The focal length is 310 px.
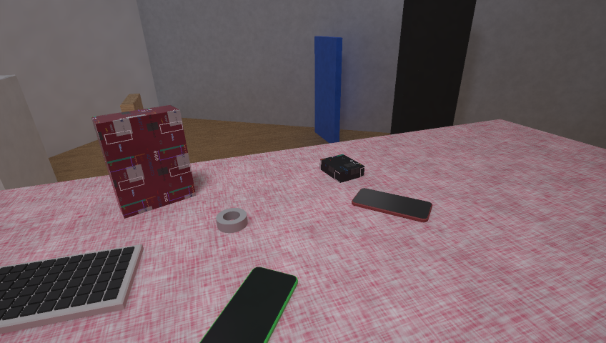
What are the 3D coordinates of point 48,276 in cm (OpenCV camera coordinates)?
(-37.2, 15.3, 46.0)

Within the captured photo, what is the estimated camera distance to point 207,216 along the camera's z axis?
2.064 feet

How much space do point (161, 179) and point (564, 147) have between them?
1.103 metres

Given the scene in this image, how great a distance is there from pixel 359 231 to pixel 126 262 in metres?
0.386

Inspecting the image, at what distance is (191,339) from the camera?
1.249ft

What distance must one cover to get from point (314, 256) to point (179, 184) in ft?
1.129

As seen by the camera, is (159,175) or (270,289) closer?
(270,289)

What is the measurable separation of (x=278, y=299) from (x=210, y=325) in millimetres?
91

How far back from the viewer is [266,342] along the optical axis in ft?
1.209

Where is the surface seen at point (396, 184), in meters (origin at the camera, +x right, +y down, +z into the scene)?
(0.219, 0.029, 0.739)

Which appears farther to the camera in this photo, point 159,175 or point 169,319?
point 159,175

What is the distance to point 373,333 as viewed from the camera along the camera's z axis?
384mm

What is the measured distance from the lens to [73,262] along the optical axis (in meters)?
0.487

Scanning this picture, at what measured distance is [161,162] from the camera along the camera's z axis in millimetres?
634

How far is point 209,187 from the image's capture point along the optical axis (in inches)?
29.17

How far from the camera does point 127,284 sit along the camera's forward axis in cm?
44.7

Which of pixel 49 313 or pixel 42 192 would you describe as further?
pixel 42 192
